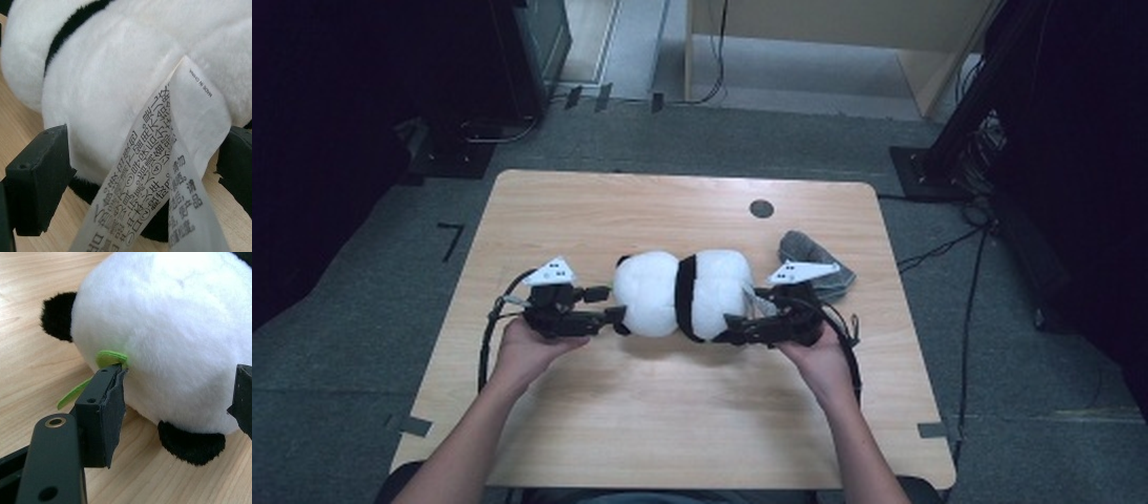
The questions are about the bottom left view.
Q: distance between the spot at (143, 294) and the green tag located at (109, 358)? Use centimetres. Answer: about 4 centimetres
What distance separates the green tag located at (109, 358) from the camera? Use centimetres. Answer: about 13 centimetres
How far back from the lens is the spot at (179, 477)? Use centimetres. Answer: about 16 centimetres
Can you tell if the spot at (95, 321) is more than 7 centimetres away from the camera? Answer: yes
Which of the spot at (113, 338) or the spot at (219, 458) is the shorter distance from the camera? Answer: the spot at (113, 338)
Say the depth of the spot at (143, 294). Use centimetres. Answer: about 12 centimetres
